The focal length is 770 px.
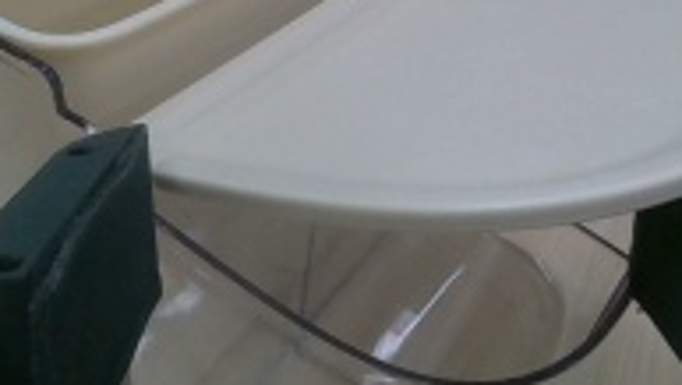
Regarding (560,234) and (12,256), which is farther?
(560,234)

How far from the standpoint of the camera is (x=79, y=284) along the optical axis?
7.4cm

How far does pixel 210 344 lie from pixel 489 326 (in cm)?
9.1

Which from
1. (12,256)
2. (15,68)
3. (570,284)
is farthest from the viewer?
(570,284)

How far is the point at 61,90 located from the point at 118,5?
0.319ft

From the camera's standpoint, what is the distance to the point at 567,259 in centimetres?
28.5

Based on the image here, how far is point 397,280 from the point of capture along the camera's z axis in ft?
0.873

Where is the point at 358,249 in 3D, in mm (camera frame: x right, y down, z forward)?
(6, 19, 271)

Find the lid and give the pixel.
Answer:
(528, 37)

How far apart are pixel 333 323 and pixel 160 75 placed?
147 millimetres

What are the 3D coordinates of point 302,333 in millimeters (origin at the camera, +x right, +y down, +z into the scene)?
(-12, 44, 246)

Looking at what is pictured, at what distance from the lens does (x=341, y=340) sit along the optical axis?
23.9 centimetres

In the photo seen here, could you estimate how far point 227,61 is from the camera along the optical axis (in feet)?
0.451

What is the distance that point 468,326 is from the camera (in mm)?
257

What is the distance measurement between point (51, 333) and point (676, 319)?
7.0 centimetres

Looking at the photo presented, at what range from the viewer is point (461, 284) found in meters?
0.270

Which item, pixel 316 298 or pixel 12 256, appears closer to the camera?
pixel 12 256

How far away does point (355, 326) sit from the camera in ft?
0.822
